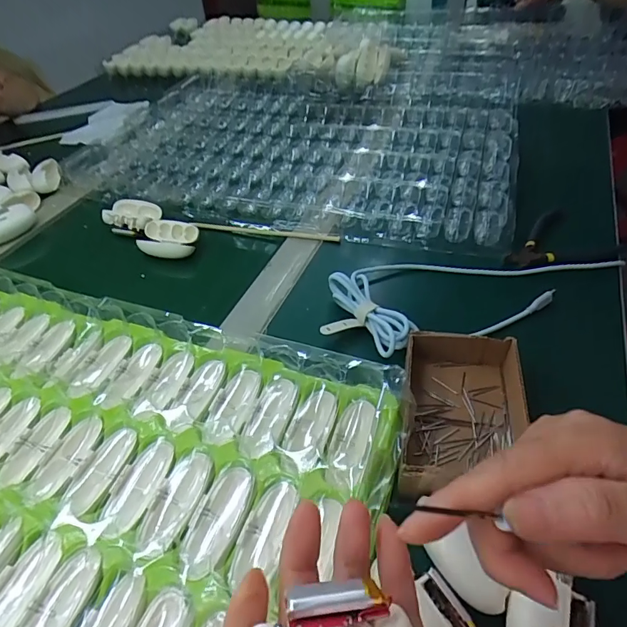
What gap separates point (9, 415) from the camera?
337mm

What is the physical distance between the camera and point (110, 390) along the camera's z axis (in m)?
0.345

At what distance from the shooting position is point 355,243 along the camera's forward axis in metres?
0.493

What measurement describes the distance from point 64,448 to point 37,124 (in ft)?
2.273

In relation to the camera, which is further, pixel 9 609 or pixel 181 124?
pixel 181 124

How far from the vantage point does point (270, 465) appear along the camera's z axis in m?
0.286

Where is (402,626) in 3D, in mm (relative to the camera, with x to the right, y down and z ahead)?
(32, 111, 157)

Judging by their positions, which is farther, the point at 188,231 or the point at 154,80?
the point at 154,80

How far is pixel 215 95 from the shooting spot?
0.791m

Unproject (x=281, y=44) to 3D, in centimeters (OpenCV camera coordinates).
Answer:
(-6.8, -58.0, 95.3)

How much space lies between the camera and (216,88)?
0.814 meters

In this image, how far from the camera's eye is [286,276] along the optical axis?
0.459 metres

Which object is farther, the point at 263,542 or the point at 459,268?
the point at 459,268

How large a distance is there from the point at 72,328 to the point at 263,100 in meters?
0.553

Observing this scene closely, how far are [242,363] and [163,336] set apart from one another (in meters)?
0.078

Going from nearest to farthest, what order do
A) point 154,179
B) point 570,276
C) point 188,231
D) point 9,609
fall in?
point 9,609
point 570,276
point 188,231
point 154,179

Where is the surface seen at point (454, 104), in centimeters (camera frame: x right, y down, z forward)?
(22.0, -32.6, 68.9)

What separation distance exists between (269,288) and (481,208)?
0.263 m

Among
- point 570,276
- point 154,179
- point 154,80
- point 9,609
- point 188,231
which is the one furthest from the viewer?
point 154,80

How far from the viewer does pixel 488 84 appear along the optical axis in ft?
2.263

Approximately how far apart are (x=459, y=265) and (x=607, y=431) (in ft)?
0.997

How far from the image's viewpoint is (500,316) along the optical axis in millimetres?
458

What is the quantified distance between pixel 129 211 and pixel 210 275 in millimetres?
136
